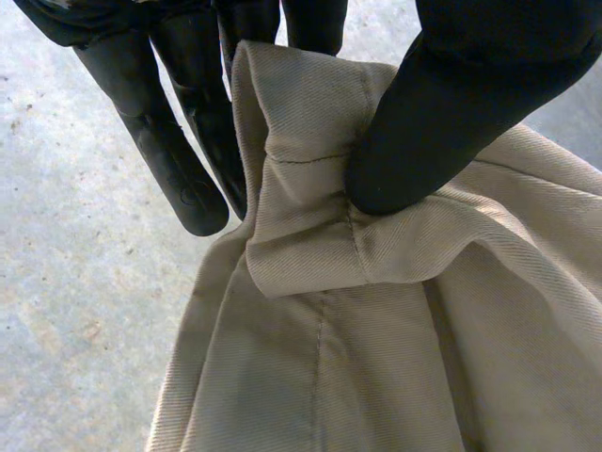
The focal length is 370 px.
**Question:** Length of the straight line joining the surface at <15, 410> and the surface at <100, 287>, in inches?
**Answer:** approx. 8.0 inches

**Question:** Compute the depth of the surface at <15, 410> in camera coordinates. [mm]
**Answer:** approx. 540 millimeters

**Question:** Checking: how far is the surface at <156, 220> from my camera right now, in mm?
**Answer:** approx. 656 millimeters

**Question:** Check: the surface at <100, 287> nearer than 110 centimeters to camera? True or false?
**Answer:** true

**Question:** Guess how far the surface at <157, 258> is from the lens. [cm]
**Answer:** approx. 64.3 centimeters

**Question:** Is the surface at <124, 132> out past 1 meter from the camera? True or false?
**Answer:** false

